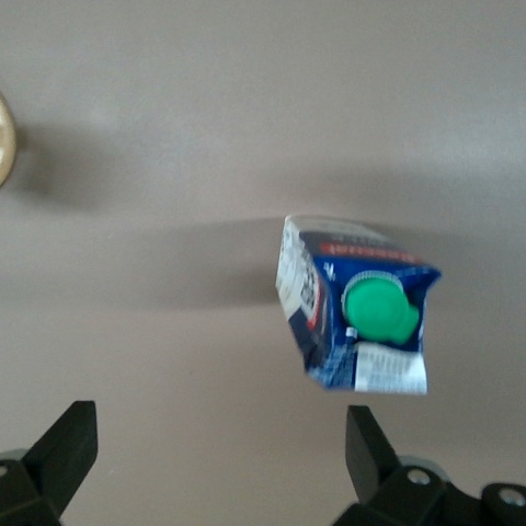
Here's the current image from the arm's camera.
Lining the jaws up with the green cap seen at (378, 309) requires a translation of 7.8 cm right and 3.5 cm up.
